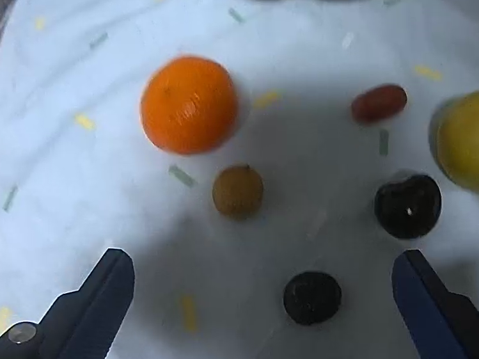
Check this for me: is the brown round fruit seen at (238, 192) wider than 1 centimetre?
Yes.
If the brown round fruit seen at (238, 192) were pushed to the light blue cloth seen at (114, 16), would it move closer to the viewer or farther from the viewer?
Farther.
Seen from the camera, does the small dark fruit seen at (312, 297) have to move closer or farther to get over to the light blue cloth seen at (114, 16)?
Farther.
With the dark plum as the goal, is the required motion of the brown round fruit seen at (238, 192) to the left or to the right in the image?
Right.
